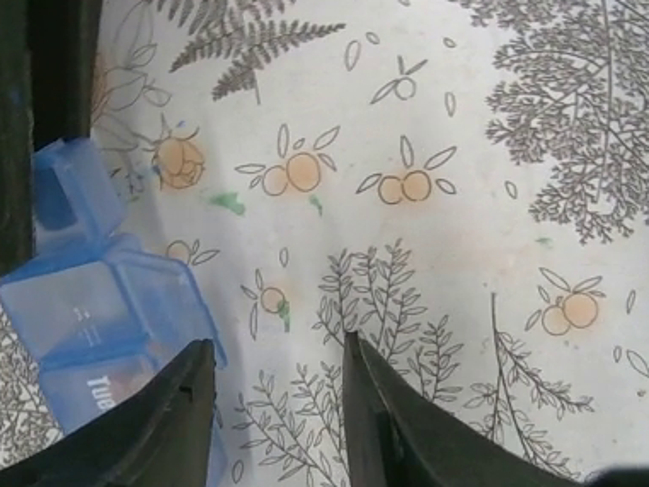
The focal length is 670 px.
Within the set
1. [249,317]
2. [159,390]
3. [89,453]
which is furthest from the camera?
[249,317]

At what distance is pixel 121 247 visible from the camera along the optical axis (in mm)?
177

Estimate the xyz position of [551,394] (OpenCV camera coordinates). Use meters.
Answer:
(0.067, 0.045, 0.200)

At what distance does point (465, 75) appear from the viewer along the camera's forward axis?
0.697 ft

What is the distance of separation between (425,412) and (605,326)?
0.391ft

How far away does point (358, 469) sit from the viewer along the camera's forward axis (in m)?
0.123

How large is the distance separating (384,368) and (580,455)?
105 mm

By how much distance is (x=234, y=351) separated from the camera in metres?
0.218

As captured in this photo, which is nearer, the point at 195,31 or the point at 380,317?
the point at 380,317

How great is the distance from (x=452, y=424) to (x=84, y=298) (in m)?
0.113

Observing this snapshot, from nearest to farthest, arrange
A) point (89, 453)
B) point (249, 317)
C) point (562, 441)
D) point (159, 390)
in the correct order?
1. point (89, 453)
2. point (159, 390)
3. point (562, 441)
4. point (249, 317)

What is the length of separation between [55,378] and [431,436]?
0.128 meters

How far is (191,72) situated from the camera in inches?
9.05

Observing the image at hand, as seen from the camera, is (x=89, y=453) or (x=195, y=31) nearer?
(x=89, y=453)

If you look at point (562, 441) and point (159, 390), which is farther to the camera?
point (562, 441)

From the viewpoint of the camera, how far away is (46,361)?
18.2cm

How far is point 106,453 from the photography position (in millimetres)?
81

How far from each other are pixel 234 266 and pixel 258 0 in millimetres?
90

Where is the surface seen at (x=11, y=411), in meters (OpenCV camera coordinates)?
(-0.113, 0.060, 0.232)

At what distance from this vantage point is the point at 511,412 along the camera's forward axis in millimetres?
201

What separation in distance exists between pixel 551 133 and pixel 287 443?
4.96 inches

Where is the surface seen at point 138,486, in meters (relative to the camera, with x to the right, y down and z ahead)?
(-0.021, 0.027, 0.073)

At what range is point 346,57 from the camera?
0.220 metres
